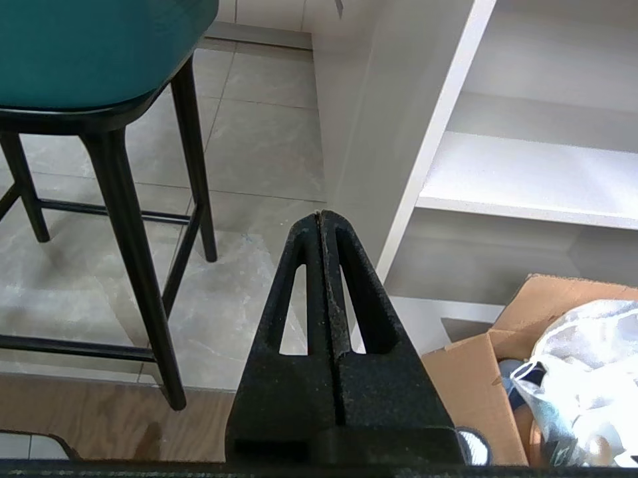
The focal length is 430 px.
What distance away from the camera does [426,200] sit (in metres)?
0.520

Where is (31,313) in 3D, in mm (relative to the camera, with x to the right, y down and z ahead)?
(-589, 153, 824)

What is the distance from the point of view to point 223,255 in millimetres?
1040

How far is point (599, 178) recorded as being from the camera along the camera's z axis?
0.615 meters

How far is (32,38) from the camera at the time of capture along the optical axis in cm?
31.7

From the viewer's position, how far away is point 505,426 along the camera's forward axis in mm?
579

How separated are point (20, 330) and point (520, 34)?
3.490ft

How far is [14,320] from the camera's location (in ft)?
2.647

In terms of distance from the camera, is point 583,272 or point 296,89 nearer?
point 583,272

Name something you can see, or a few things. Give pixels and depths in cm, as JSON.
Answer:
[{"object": "teal stool", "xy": [10, 46], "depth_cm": 31.7}, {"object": "cardboard box", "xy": [468, 384], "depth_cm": 65.0}]

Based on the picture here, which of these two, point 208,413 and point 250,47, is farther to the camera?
point 250,47

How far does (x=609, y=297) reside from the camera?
2.098ft

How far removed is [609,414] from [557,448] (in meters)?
0.092

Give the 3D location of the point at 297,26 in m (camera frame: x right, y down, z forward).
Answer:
(-0.110, -1.059, 2.111)

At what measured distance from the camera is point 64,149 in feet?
4.105

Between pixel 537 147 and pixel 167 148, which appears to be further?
pixel 167 148

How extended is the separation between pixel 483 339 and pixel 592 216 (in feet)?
0.794

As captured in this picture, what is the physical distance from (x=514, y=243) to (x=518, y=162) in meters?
0.471
